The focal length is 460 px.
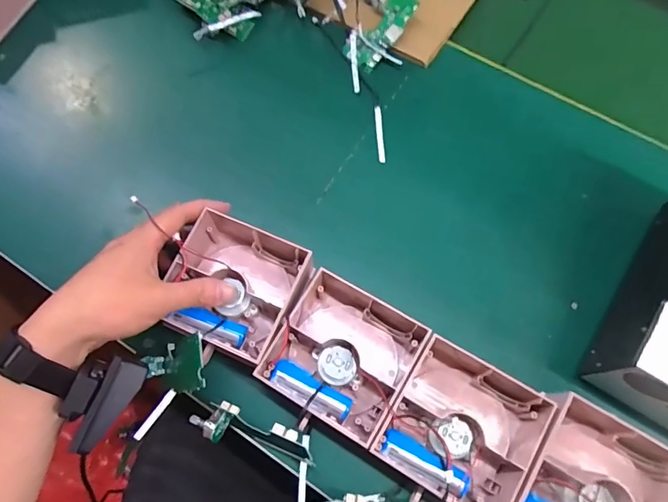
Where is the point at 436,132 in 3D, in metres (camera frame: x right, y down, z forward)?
(0.103, -0.119, 0.482)

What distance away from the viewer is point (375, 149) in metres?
0.46

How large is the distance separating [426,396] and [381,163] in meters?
0.22

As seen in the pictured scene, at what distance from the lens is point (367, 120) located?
469mm

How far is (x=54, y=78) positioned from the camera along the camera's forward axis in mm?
557

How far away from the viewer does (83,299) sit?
321mm

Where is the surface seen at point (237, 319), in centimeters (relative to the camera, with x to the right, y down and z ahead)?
(-8.3, 5.9, 39.0)

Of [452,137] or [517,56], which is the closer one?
[452,137]

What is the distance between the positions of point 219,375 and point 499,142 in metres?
0.36

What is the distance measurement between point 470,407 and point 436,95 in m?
0.31

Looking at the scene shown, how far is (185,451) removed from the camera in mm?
491

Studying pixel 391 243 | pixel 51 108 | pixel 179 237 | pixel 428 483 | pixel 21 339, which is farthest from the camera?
pixel 51 108

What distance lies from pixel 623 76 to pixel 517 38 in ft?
0.45

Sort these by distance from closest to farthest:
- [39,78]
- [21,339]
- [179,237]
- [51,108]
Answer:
[21,339]
[179,237]
[39,78]
[51,108]

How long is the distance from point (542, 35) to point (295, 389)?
482 millimetres

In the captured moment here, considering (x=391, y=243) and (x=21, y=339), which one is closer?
(x=21, y=339)

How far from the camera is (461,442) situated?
337mm

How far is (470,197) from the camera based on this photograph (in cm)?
48.2

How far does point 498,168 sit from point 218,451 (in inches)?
16.50

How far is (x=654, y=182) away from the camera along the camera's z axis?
17.46 inches

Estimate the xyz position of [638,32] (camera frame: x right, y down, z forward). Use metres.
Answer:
(0.339, -0.242, 0.547)

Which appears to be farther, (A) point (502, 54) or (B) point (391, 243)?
(A) point (502, 54)

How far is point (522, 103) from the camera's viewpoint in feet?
1.60
